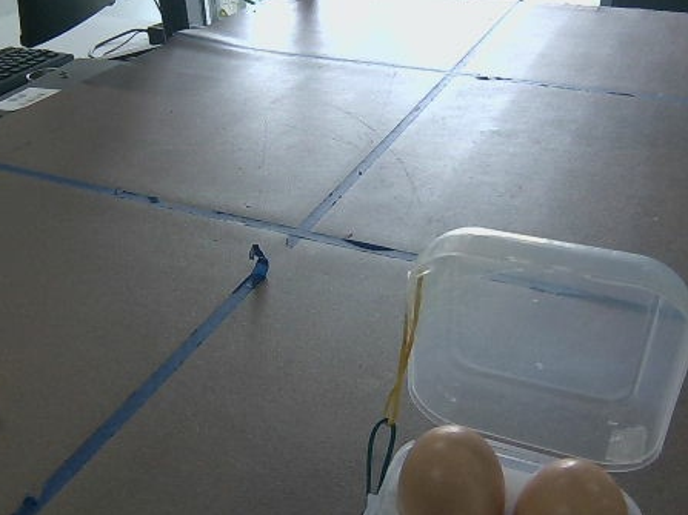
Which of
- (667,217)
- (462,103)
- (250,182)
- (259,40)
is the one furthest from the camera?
(259,40)

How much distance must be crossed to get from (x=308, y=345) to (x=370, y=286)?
0.235ft

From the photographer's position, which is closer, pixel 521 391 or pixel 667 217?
pixel 521 391

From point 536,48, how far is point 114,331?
0.713 meters

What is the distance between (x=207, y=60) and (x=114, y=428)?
0.648 m

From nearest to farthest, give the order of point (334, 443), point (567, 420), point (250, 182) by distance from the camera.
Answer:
1. point (567, 420)
2. point (334, 443)
3. point (250, 182)

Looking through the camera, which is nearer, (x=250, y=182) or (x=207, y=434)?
(x=207, y=434)

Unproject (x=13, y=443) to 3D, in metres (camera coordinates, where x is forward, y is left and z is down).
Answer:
(0.368, 0.169, 0.095)

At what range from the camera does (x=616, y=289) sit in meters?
0.256

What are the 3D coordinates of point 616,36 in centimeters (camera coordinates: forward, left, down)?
(98.5, -37.7, -30.7)

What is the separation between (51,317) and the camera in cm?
46.0

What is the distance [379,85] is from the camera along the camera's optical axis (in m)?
0.826

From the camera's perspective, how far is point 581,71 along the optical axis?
85.3 centimetres

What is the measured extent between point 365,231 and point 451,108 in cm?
27.5

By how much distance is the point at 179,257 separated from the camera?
51.8cm

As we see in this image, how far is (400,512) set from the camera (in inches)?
11.11

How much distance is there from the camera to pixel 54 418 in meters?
0.383

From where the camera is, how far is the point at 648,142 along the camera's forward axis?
0.674m

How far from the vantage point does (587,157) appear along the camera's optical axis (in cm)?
65.0

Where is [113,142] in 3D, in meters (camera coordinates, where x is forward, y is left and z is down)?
(0.699, 0.226, -0.113)

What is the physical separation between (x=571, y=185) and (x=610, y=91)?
0.251m

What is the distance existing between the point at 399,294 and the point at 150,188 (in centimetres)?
25.9

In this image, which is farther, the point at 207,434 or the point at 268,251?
the point at 268,251
